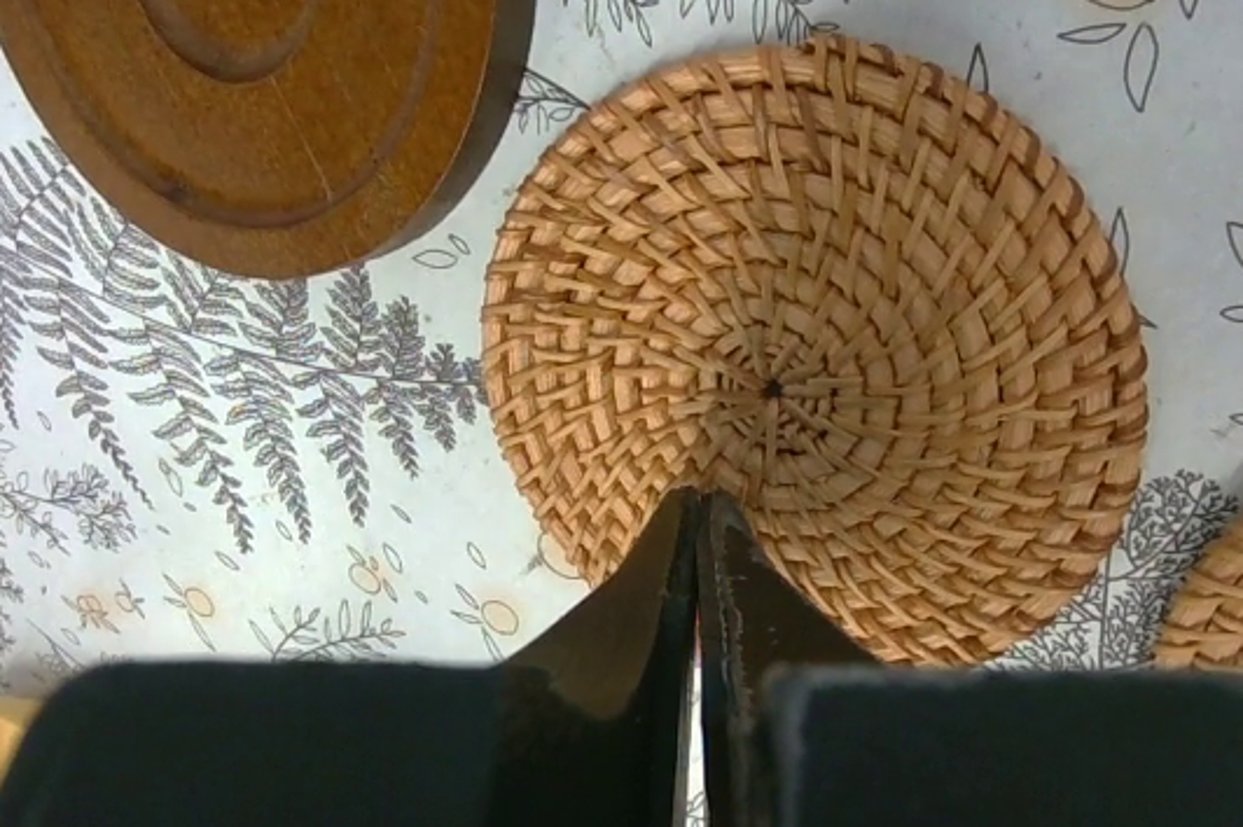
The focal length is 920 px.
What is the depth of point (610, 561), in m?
0.167
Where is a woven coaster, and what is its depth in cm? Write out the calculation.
Location: (802, 281)
Edge pixels: (496, 250), (1144, 422)
Size in the image = √((1144 - 496)² + (422 - 250)²) = 670 px
Physical size ≈ 10.2 cm
Distance = focal length × physical size / size in the image = 920 × 10.2 / 670 = 14.0 cm
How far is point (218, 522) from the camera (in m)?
0.209
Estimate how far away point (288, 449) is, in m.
0.193
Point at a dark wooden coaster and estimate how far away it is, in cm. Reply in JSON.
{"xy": [262, 19], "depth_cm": 15.1}
